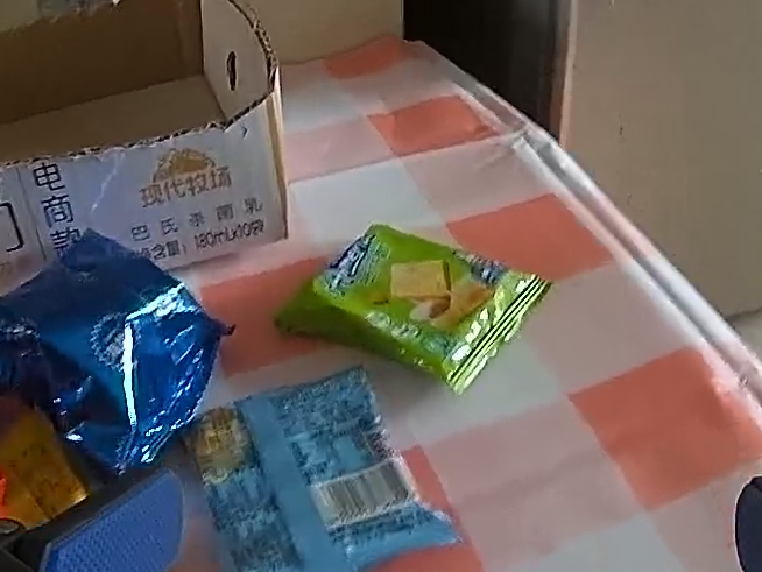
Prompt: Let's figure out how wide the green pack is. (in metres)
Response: 0.08 metres.

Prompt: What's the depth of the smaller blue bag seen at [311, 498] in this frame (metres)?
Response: 0.25 metres.

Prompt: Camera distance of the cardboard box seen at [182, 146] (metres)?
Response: 0.32 metres.

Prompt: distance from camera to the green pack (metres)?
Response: 0.32 metres.

